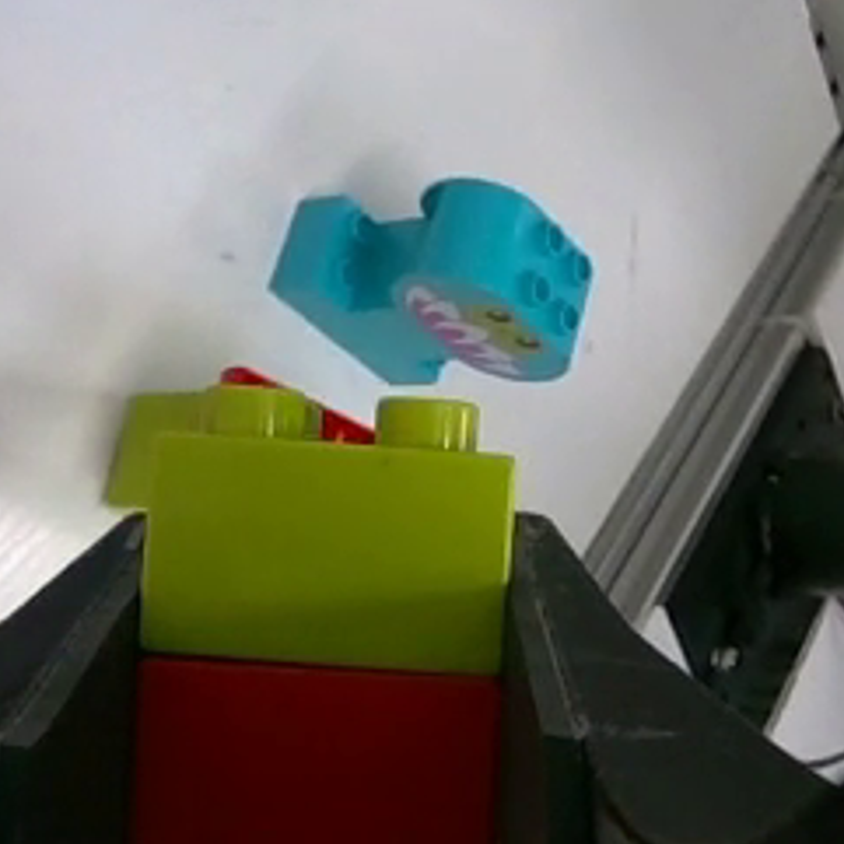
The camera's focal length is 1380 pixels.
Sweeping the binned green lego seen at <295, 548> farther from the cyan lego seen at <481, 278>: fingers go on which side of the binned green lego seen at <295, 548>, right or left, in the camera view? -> Right.
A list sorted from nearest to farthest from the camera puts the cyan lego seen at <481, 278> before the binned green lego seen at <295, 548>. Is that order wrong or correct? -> Wrong.
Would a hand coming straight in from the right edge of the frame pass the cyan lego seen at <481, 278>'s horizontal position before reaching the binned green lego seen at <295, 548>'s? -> Yes.
